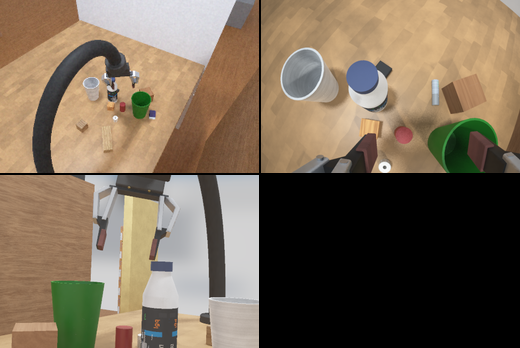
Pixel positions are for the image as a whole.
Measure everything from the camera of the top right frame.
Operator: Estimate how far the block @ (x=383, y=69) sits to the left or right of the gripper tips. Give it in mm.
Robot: I'd say 60 mm to the left.
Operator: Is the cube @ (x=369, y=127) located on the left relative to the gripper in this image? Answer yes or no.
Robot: yes
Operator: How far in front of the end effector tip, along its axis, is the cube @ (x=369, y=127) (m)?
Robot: About 0.119 m along the axis.
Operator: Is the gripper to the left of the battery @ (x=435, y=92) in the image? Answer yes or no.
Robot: yes
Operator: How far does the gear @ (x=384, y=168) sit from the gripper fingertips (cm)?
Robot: About 16.5 cm straight-line.
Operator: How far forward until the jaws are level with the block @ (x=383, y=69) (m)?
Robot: That'd be 0.168 m.
